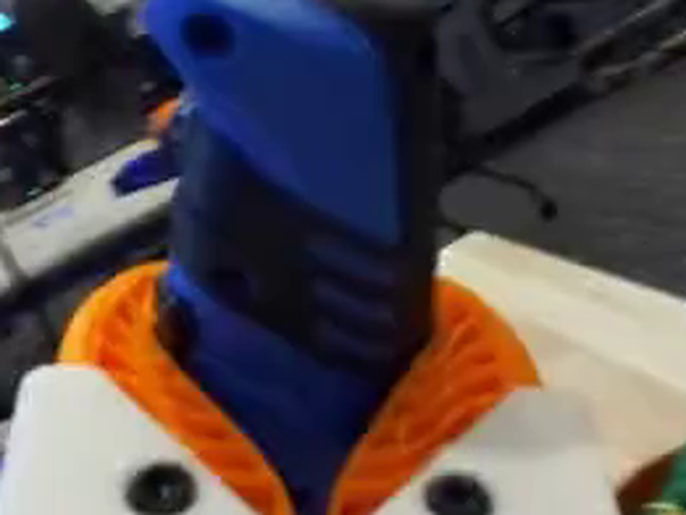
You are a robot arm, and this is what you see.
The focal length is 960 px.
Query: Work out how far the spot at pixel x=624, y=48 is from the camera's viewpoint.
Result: 454.7 cm
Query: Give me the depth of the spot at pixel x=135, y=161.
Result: 267.2 cm
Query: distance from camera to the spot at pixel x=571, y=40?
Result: 476.3 cm
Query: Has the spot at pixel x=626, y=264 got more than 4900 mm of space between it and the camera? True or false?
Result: false
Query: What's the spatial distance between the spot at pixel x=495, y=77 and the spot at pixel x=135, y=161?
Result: 258.9 cm
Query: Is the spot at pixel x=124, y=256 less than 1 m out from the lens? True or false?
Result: false
